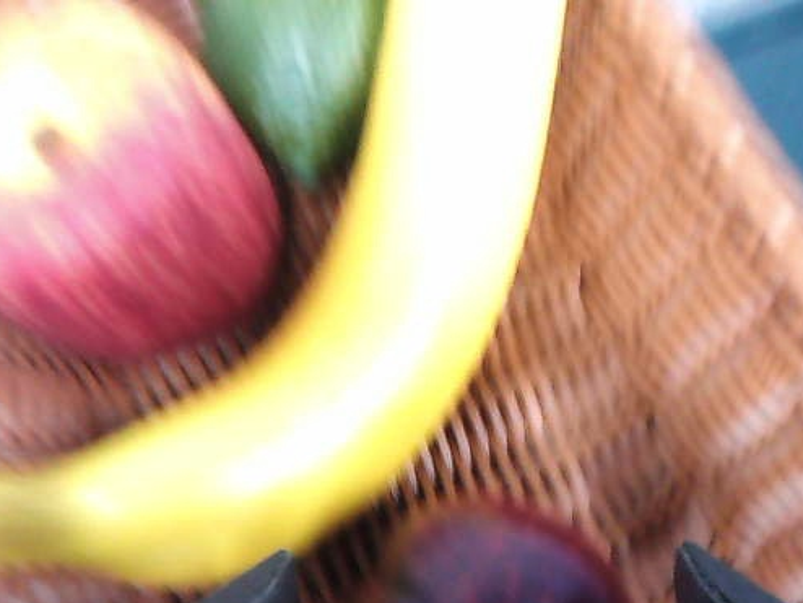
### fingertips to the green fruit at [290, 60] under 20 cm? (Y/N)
Y

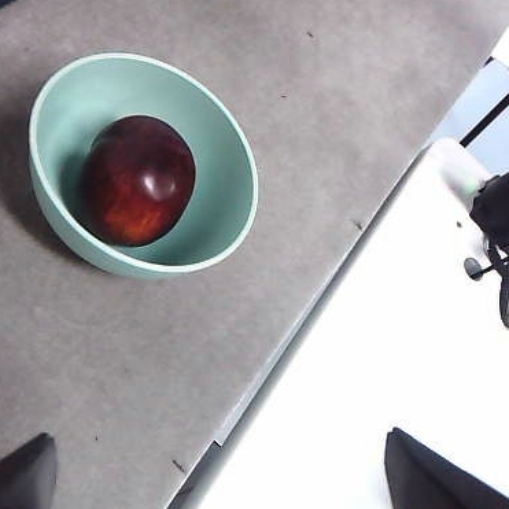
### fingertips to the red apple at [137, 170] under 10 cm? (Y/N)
N

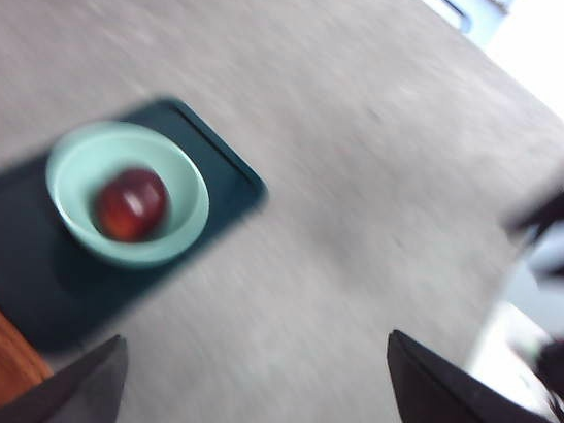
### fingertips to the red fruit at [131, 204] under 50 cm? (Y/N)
Y

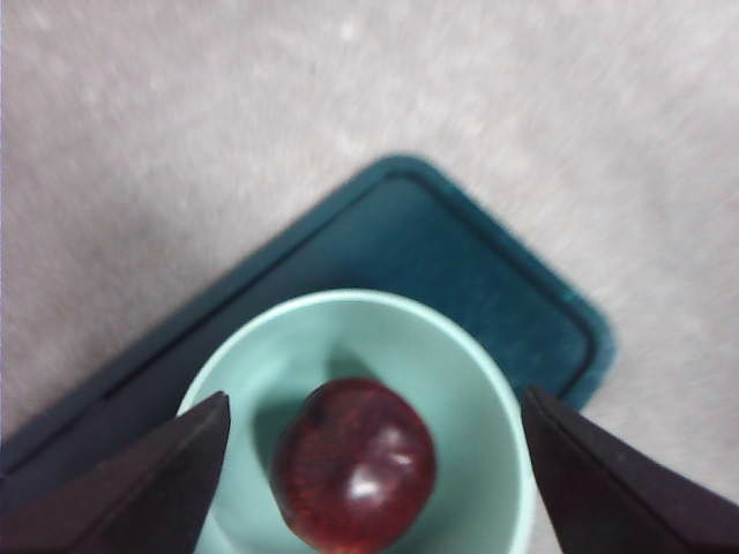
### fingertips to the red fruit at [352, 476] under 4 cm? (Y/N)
N

